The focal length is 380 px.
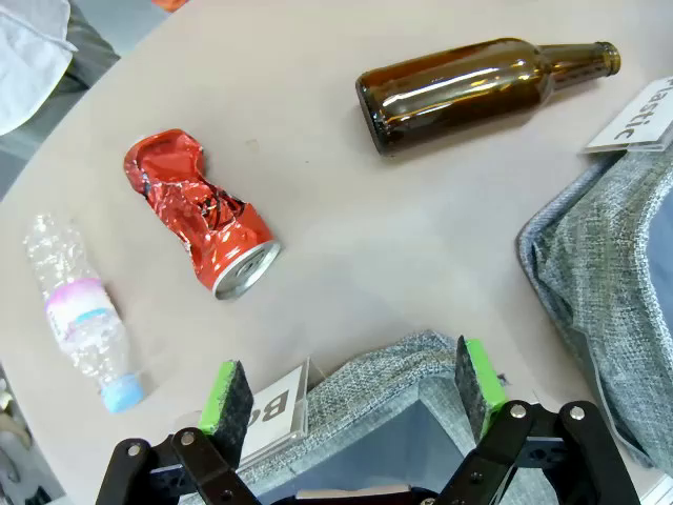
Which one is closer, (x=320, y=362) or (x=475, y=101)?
(x=475, y=101)

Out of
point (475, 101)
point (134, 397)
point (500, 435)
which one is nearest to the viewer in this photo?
point (500, 435)

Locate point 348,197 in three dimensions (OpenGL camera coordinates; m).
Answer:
(0.007, 0.040, -0.249)

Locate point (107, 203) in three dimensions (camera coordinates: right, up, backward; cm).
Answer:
(-19.5, 4.7, -28.1)

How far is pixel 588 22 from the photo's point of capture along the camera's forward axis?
0.230 metres

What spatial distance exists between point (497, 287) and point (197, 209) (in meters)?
0.194

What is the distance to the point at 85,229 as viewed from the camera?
0.930ft

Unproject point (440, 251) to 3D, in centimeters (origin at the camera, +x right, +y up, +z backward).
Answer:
(6.5, 0.4, -23.7)

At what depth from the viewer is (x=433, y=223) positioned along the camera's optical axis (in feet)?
0.784

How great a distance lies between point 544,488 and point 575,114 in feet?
0.865

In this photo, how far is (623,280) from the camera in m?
0.125

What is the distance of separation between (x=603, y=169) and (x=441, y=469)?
233mm

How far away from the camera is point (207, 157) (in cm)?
26.9

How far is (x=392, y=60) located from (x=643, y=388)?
0.863 feet

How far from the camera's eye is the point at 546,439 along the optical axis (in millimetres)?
81

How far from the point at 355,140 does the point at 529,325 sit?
169 mm

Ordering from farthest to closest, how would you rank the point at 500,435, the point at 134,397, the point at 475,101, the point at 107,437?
1. the point at 107,437
2. the point at 134,397
3. the point at 475,101
4. the point at 500,435

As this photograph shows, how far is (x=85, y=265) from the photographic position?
0.262 metres

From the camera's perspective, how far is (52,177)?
0.980 ft

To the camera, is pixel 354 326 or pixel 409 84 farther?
pixel 354 326

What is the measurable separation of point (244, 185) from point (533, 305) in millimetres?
213

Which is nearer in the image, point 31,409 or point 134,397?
point 134,397

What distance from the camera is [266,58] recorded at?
0.270 meters
